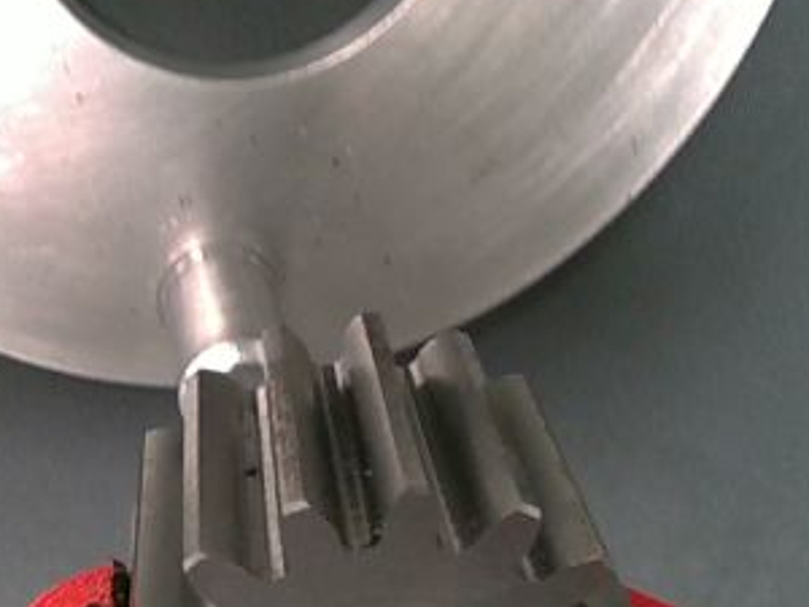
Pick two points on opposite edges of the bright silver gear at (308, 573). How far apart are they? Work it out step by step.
Actual span ≈ 3.7 cm
Edges: (136, 573), (610, 573)
Apparent span = 610 − 136 = 474 px
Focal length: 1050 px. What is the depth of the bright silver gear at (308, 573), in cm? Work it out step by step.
Distance = focal length × actual span / apparent span = 1050 × 3.7 / 474 = 8.2 cm
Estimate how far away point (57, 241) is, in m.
0.130
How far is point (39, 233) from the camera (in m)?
0.129
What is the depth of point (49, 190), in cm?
12.6
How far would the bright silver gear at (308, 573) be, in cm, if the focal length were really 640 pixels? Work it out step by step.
Distance = focal length × actual span / apparent span = 640 × 3.7 / 474 = 5.0 cm
